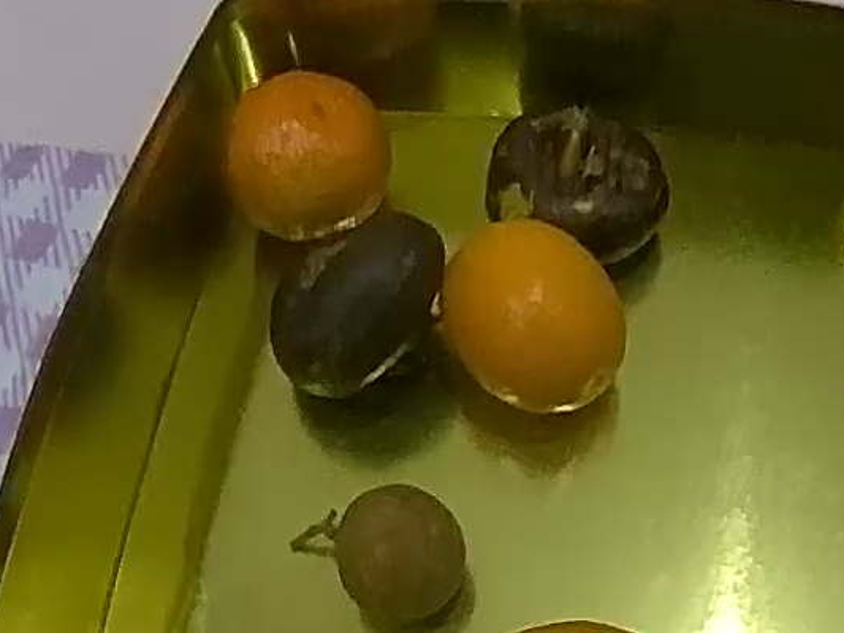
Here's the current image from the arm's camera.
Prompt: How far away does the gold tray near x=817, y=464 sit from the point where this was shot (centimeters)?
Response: 20.4

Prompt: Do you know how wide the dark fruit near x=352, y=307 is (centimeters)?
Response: 2.9

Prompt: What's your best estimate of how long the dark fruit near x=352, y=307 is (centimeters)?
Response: 4.1

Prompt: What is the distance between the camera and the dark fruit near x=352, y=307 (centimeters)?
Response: 18.8

